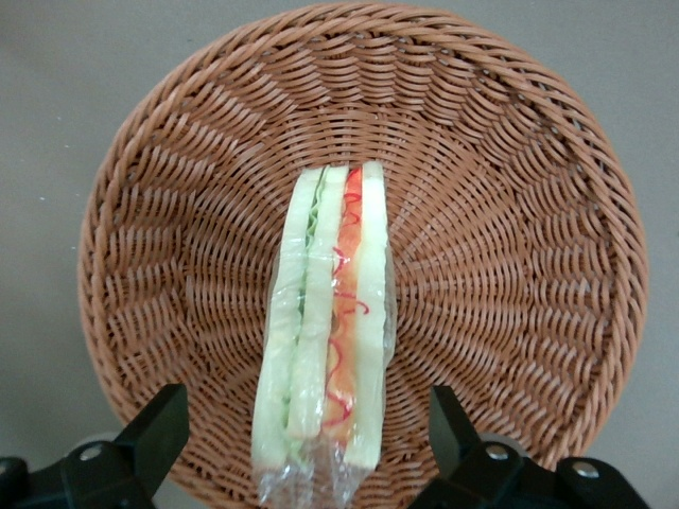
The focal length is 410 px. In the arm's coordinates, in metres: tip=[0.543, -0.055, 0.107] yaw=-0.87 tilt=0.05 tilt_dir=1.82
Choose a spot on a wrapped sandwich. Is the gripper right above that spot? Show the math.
Wrapped sandwich: pixel (326, 335)
Where the gripper would land: (311, 391)
Error right in the image ≈ 0.006 m
Error up in the image ≈ 0.022 m
Image right, in the arm's axes = (cos(yaw), sin(yaw)) = (cos(-0.87), sin(-0.87)) = (0.645, -0.764)
Image up, in the arm's axes = (-sin(yaw), cos(yaw)) = (0.764, 0.645)
Move = error right * image right + error up * image up = 0.006 * (0.645, -0.764) + 0.022 * (0.764, 0.645) = (0.021, 0.010) m
Target = tip + move = (0.543, -0.055) + (0.021, 0.010) = (0.564, -0.045) m
Distance to move = sqrt(0.021^2 + 0.010^2) = 0.023 m
Lined up (within 0.02 m)? 0.023 >= 0.02, so no
